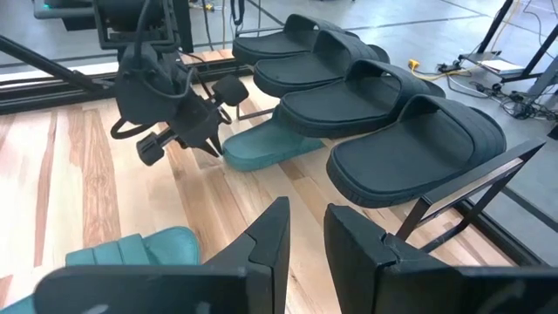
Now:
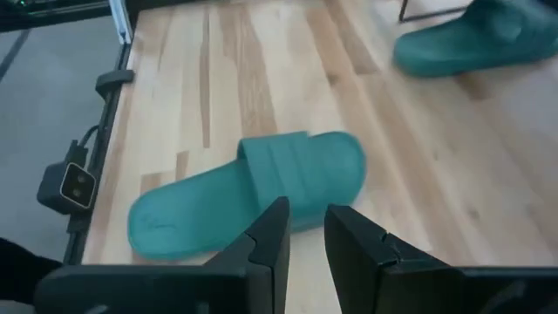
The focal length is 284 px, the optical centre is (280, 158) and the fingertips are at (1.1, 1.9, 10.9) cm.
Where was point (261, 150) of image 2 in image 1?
[85, 257]
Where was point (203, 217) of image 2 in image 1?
out of view
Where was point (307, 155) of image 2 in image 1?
[137, 255]
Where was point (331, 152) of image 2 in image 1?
[170, 246]
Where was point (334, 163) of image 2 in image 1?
[170, 256]
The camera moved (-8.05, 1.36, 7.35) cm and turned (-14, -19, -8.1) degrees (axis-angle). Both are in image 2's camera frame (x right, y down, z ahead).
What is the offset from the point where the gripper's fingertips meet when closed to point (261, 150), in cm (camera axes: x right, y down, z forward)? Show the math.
In image 1: (85, 257)
Lens distortion: small
With the camera's turn undone = (85, 257) rotated by (14, 19, 8.1) degrees = (201, 158)
Disparity in x = 201 - 261 = -60 px
Pixels from centre = 201 - 280 = -79 px
Depth = (focal length * move right - pixels from centre * move ahead) / disparity = (284 * (-8.05) - (-79) * 7.35) / (-60) = (-2286.2 - (-580.65)) / (-60) = -1705.55 / (-60) = 28.4 cm
Right of the camera = (x - centre x) * depth / focal length = (261 - 280) * 28.4 / 284 = -1.9 cm
Down from the camera = (y - centre y) * depth / focal length = (150 - 158) * 28.4 / 284 = -0.8 cm
Offset = (right, down, depth) - fingertips = (-1.9, -0.8, 28.4) - (1.1, 1.9, 10.9) = (-3.0, -2.7, 17.5) cm
If I closed now, would that point be between the fingertips? no
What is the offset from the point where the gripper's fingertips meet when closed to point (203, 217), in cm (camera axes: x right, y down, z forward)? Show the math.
In image 1: out of view, so can't triangulate
Depth by eye ≈ 29.4 cm
Right of the camera = (x - centre x) * depth / focal length = (203 - 280) * 29.4 / 284 = -8.0 cm
Down from the camera = (y - centre y) * depth / focal length = (217 - 158) * 29.4 / 284 = 6.1 cm
Offset = (right, down, depth) - fingertips = (-8.0, 6.1, 29.4) - (1.1, 1.9, 10.9) = (-9.1, 4.2, 18.5) cm
If I closed now, would that point be between the fingertips? no
